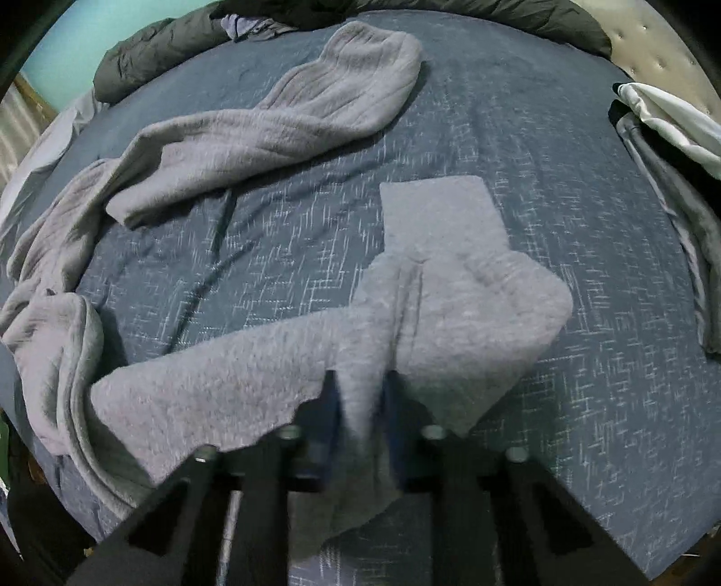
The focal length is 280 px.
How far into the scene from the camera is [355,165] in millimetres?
187

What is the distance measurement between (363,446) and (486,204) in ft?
0.538

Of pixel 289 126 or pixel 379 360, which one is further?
pixel 289 126

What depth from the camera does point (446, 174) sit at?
178mm

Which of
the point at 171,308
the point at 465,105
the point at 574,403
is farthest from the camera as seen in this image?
the point at 465,105

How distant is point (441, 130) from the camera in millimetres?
194

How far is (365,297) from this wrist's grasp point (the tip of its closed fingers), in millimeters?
42

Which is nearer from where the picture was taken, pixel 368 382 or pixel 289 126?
pixel 368 382

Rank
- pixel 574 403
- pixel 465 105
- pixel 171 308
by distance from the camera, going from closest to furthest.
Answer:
pixel 574 403 → pixel 171 308 → pixel 465 105

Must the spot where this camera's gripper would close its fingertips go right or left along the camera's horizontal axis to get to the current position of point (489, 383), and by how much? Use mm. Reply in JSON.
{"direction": "right", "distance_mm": 57}

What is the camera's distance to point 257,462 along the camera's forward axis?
65mm

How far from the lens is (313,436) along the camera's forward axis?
7.9cm

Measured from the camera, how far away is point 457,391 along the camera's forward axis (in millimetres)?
113

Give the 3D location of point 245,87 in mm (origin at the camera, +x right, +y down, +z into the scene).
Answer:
(-161, -312, 269)

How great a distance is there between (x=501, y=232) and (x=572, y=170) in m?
0.130

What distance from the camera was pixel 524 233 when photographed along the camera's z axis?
0.157 meters

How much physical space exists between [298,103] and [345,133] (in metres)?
0.100

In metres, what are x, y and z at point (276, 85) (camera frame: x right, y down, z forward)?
(-0.086, -0.233, 0.207)

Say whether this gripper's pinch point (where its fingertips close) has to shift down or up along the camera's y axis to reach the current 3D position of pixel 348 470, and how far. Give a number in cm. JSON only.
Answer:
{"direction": "down", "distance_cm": 2.9}

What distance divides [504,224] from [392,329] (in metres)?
0.111

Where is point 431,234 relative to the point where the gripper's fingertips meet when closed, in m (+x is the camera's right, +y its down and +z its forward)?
(0.042, -0.082, 0.030)

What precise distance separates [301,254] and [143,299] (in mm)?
141

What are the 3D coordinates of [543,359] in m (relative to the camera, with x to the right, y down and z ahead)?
(0.095, 0.026, 0.118)

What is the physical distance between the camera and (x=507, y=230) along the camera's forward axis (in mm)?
159

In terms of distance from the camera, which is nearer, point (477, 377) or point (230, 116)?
point (477, 377)

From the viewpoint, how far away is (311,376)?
11.9 centimetres

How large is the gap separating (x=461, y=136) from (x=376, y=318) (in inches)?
7.21
